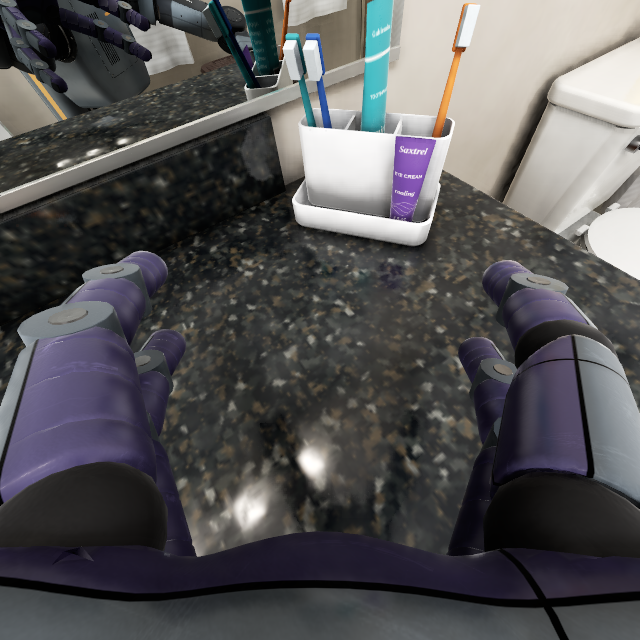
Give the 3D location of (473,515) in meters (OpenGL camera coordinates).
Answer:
(0.043, -0.055, -0.080)

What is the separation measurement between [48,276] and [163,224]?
0.137 m

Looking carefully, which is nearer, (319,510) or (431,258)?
(319,510)

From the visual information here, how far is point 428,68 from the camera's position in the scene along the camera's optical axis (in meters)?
0.438

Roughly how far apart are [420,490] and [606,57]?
1010mm

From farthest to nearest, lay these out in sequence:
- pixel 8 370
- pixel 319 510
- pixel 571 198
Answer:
pixel 571 198 → pixel 8 370 → pixel 319 510

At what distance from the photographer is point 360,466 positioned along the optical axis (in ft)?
0.738

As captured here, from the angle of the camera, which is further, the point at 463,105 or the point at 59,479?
the point at 463,105

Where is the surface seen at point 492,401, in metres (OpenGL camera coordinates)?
(0.072, -0.034, -0.119)

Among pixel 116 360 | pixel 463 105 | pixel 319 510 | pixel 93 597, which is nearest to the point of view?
pixel 93 597

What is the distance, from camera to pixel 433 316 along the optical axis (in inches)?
11.45

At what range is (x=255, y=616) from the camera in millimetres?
23

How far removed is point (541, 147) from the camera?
687 mm

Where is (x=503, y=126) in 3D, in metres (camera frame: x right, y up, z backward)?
(0.419, 0.442, -0.653)

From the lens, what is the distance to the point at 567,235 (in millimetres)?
856

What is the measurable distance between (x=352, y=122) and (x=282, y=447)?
341mm

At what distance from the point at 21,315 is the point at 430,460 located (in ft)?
1.531

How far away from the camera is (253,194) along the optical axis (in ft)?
1.302

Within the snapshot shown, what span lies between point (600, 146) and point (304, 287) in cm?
74.1

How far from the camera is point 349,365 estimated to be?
270mm

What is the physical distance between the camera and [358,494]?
215 mm

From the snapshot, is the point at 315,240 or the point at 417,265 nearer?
the point at 417,265

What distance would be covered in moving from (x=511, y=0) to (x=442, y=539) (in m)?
0.717
